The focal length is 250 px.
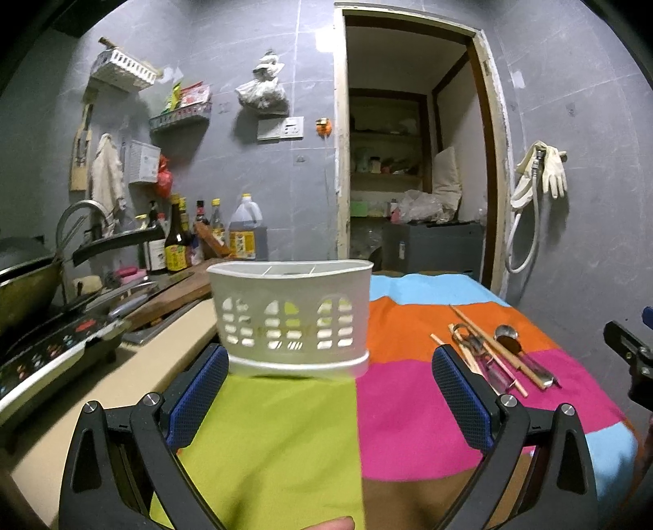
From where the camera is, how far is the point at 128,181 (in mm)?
641

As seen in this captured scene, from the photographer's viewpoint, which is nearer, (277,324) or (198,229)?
(277,324)

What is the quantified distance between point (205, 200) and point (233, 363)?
807 mm

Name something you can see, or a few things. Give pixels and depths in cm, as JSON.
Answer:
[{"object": "striped multicolour cloth", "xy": [261, 444], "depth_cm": 17.0}]

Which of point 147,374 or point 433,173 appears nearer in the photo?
point 147,374

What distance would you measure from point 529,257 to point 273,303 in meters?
1.042

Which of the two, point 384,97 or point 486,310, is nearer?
point 486,310

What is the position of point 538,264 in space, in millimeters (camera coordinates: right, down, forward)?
(883, -46, 775)

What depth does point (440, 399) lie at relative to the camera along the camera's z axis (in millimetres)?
221

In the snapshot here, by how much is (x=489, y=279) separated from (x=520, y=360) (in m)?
0.883

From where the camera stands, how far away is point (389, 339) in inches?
13.88

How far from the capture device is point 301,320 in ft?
0.828

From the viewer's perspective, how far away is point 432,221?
1.326 m

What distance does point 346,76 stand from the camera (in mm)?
762

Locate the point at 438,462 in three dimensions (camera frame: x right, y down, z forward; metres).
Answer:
(0.088, 0.150, 0.145)

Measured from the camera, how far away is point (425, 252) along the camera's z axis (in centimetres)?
126.5

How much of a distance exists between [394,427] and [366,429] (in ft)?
0.085

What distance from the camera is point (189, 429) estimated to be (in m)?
0.064
